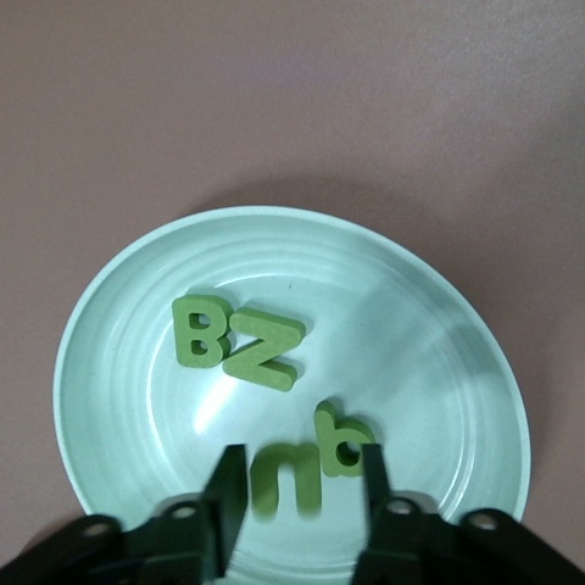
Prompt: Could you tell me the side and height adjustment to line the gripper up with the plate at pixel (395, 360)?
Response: right: 36 mm, then up: 29 mm

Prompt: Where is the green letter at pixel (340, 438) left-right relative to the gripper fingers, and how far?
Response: right: 14 mm

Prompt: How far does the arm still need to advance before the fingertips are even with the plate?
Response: 33 mm

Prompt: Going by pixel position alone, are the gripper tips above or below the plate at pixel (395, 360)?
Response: below

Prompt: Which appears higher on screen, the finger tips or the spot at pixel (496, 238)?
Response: the spot at pixel (496, 238)

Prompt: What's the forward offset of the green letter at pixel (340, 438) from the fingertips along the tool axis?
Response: 36 mm

